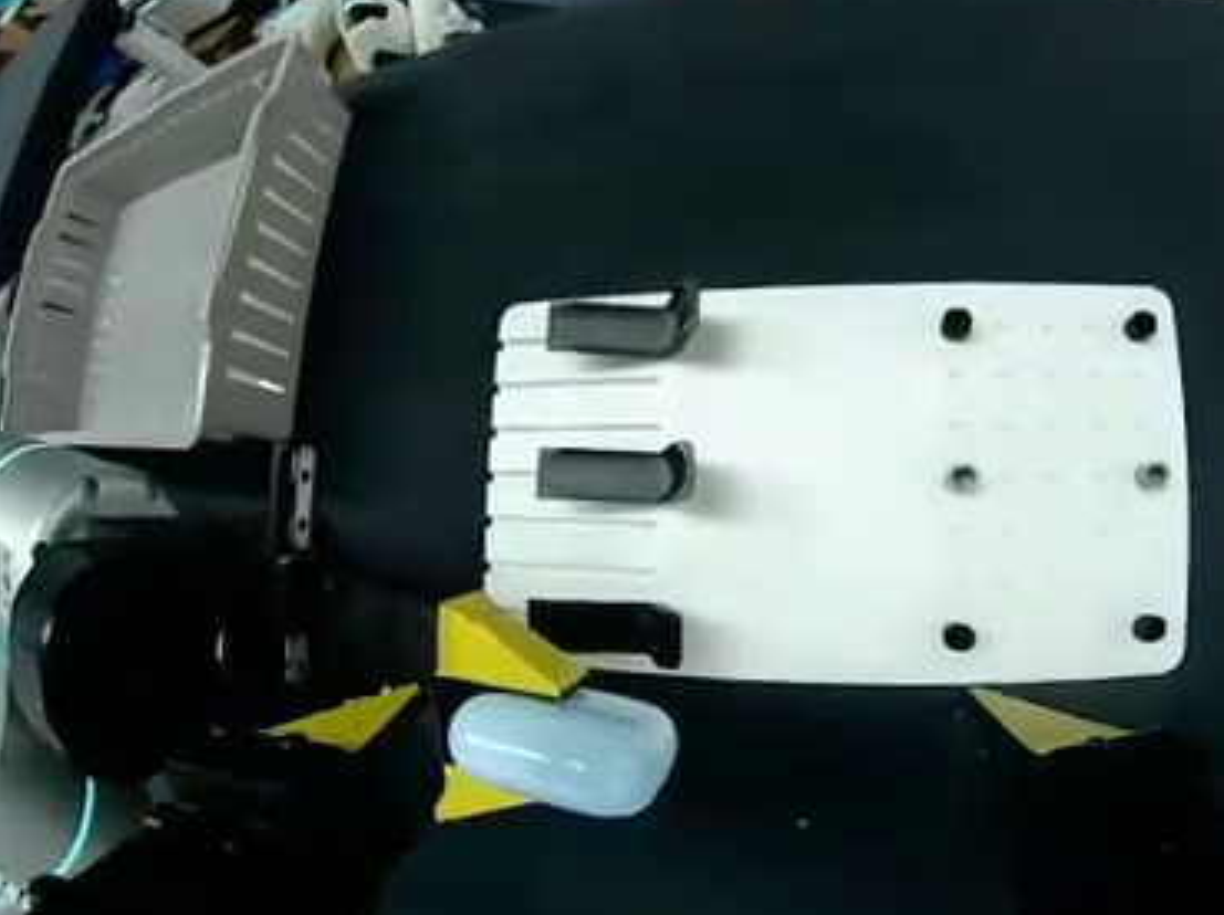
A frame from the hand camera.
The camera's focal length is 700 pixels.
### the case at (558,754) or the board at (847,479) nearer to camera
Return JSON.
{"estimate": "case"}

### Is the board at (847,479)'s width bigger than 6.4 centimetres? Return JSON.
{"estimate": true}

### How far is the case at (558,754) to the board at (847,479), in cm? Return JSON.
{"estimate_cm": 16.1}

